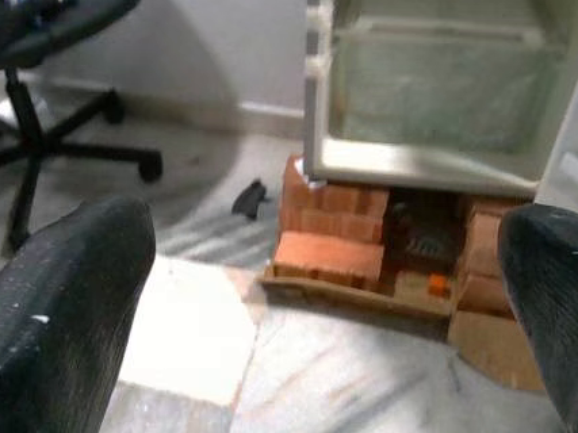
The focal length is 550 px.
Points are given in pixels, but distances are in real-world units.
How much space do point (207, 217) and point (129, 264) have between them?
3.817ft

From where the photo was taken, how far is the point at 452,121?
991mm

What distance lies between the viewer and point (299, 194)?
1052 millimetres

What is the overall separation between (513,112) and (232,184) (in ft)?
2.16

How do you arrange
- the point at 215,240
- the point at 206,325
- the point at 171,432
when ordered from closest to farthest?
the point at 171,432 → the point at 206,325 → the point at 215,240

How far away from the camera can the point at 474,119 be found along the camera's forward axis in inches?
38.71

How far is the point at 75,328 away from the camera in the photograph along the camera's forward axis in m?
0.07

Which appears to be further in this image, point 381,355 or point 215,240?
point 215,240

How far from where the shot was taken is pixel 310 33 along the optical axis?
33.01 inches

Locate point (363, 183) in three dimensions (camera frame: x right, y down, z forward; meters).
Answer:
(0.137, -0.061, 1.012)

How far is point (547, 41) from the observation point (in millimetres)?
859

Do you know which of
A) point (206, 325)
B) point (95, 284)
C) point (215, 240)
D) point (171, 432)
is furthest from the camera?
point (215, 240)

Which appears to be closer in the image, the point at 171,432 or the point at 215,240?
the point at 171,432

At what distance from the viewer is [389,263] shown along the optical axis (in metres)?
1.13

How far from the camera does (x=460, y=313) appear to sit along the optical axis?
944mm

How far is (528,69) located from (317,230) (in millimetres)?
482

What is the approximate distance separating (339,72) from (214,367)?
559 mm

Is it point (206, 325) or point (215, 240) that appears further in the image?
point (215, 240)

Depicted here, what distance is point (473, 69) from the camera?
91.9 centimetres

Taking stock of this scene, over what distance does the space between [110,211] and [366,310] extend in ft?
3.23

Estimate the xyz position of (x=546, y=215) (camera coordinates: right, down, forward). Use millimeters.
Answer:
(41, 0, 87)

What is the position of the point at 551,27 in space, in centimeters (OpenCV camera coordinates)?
(42.6, -30.6, 87.0)

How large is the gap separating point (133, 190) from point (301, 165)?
477 mm
